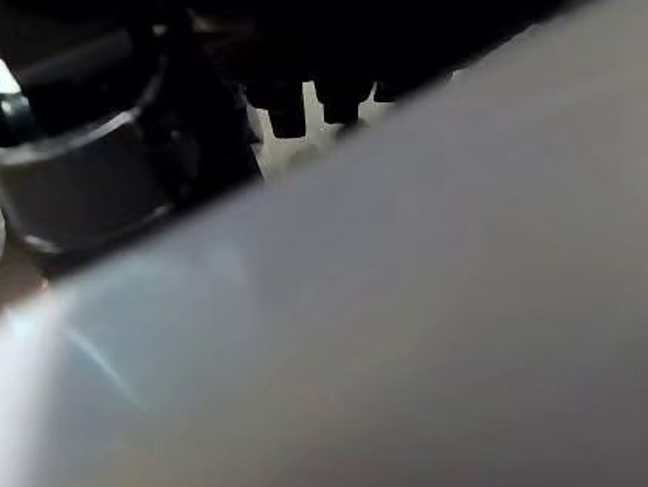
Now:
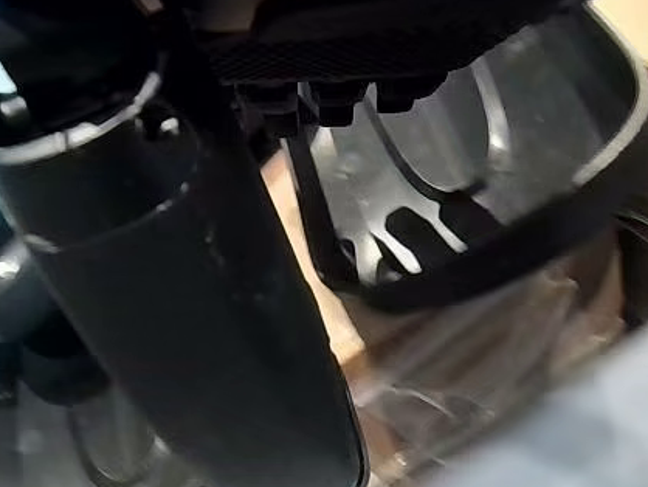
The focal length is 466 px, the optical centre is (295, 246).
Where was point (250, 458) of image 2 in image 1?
moved
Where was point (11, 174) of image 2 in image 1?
on the gripper
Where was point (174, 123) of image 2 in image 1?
on the gripper
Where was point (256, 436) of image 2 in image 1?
moved
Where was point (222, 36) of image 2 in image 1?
on the gripper
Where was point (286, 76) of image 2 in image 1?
on the gripper
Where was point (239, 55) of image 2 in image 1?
on the gripper
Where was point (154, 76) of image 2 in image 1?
on the gripper
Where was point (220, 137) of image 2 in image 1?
on the gripper
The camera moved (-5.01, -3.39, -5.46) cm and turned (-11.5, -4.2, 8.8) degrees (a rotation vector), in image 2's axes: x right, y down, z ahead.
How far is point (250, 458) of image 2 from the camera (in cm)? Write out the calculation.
In image 1: it moved, so can't triangulate
Estimated depth ~ 8.2 cm
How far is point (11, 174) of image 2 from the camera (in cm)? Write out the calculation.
In image 1: it moves with the camera, so can't triangulate
Estimated depth ~ 5.3 cm
